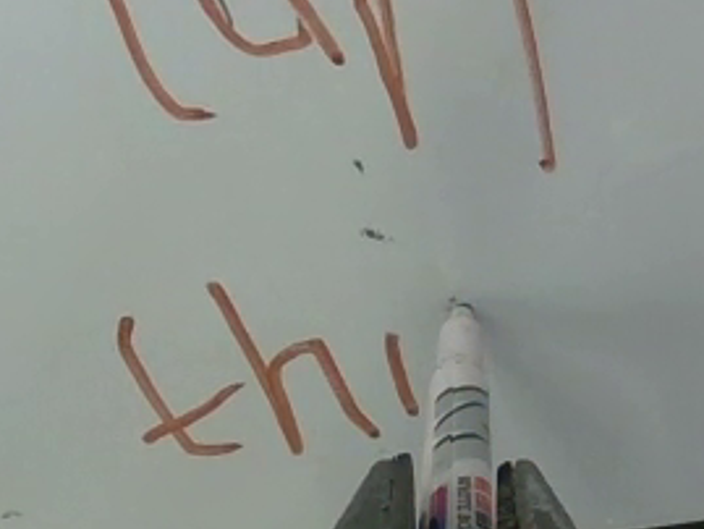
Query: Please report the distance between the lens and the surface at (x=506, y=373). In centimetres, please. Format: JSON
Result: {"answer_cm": 22.2}
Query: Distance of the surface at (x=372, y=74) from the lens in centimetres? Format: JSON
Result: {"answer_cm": 20.1}
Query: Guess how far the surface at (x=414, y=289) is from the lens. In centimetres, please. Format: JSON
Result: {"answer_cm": 21.7}
